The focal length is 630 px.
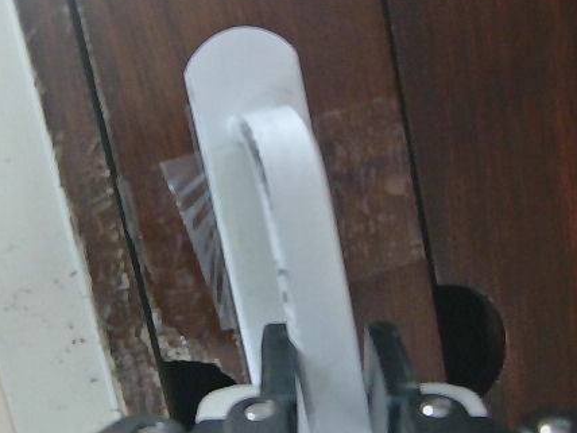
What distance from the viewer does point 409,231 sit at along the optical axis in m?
0.18

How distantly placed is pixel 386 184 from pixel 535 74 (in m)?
0.05

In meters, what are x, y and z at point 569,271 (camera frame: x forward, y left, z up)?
(0.189, -0.084, -0.016)

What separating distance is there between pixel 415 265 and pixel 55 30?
113 millimetres

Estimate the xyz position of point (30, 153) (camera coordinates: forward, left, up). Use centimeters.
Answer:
(15.8, 6.5, 1.6)

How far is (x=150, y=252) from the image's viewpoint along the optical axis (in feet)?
0.54

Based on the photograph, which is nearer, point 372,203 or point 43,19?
point 43,19

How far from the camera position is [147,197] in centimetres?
16.1

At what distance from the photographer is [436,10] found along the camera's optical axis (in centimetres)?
17.1

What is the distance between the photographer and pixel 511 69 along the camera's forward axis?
17.7 centimetres

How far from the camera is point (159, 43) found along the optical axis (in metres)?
0.16

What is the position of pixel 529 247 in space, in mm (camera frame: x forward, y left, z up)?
(186, -71, -9)

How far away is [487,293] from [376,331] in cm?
5.4

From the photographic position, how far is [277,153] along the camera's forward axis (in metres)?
0.13

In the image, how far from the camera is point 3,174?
15.8 centimetres

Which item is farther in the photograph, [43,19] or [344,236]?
[344,236]

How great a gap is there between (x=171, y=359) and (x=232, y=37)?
3.35 inches

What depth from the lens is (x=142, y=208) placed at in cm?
16.1

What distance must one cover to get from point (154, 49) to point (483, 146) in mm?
94

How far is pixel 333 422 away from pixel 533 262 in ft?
0.28
